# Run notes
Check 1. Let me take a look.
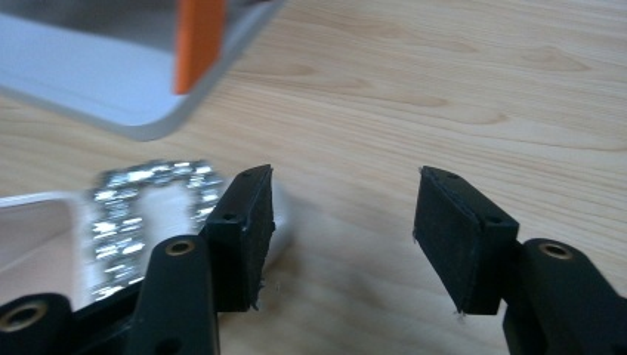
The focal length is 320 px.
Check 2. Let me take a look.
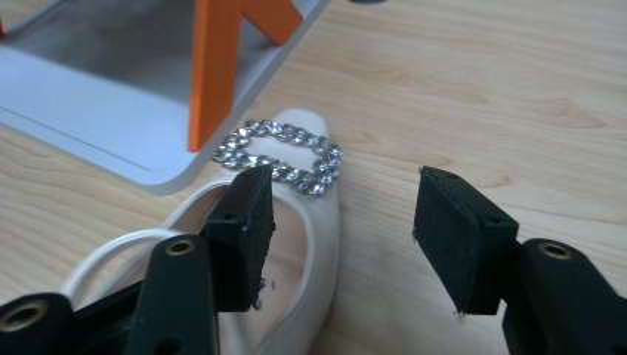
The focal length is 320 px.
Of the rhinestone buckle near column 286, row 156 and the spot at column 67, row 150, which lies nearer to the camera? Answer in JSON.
{"value": "rhinestone buckle near column 286, row 156"}
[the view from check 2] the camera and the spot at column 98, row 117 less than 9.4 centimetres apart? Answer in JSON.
{"value": false}
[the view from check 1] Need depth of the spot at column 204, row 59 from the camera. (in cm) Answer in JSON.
{"value_cm": 18.7}
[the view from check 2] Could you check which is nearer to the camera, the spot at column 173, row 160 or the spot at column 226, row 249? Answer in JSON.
{"value": "spot at column 226, row 249"}
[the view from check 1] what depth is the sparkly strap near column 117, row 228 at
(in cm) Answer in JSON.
{"value_cm": 11.0}
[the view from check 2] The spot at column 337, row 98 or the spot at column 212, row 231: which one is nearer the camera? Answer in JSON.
{"value": "spot at column 212, row 231"}
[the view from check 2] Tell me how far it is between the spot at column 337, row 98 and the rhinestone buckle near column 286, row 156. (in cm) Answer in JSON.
{"value_cm": 7.6}
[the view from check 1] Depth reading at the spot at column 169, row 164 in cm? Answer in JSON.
{"value_cm": 12.4}
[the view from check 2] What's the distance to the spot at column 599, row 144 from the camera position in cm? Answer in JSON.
{"value_cm": 18.9}
